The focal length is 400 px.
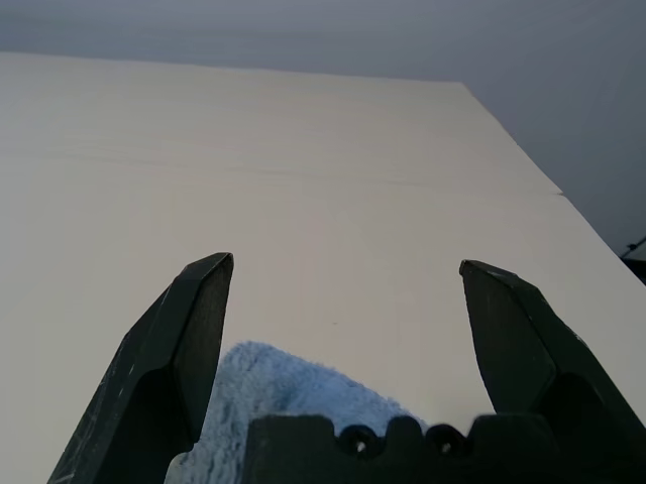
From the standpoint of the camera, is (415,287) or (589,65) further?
(589,65)

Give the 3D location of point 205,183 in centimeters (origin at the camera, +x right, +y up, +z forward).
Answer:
(-10.4, 5.4, 36.9)

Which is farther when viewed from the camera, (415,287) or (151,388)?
(415,287)

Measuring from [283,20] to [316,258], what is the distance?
0.544 m

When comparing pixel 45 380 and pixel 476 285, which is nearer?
pixel 476 285

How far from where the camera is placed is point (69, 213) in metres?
0.322

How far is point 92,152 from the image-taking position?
1.355 feet

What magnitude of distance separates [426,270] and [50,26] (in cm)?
76.3

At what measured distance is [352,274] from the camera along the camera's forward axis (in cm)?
28.2

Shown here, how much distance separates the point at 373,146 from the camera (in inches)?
17.63

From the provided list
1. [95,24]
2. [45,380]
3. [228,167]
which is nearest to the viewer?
[45,380]

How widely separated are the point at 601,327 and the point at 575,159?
74.9cm

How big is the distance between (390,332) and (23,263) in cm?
25.1

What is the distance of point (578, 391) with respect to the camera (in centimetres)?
7.6

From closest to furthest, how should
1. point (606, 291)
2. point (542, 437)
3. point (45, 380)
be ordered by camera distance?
point (542, 437) < point (45, 380) < point (606, 291)

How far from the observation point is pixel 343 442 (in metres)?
0.061

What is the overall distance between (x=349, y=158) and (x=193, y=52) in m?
0.449

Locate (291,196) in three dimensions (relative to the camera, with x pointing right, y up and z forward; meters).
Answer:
(-0.023, 0.041, 0.358)

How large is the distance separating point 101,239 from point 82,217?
40 millimetres

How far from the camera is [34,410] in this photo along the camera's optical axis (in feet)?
0.619

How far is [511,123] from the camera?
0.793m

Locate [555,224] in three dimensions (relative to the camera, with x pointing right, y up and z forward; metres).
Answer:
(0.203, 0.015, 0.336)

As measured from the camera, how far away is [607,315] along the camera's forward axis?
24.8cm
